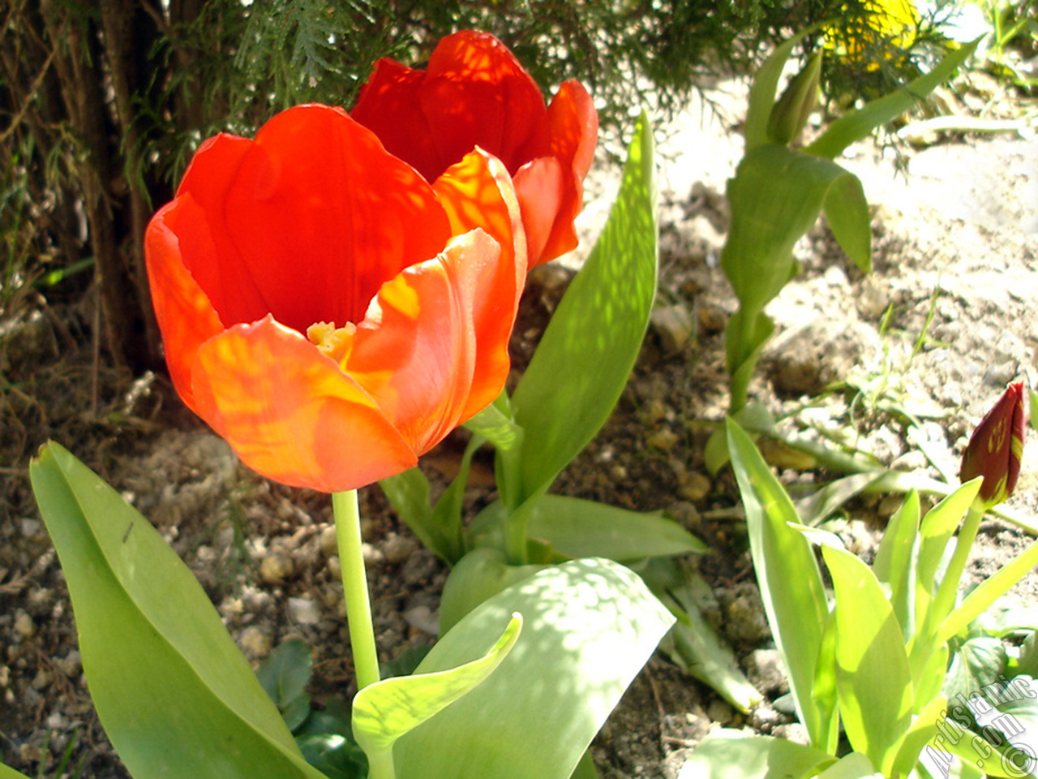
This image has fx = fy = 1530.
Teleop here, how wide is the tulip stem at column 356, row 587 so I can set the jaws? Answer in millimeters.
5 mm
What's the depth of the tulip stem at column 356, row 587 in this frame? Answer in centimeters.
34.9 cm
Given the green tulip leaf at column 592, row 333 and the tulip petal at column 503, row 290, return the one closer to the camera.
The tulip petal
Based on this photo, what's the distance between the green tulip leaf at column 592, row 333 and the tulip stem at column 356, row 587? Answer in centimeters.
13.6 cm
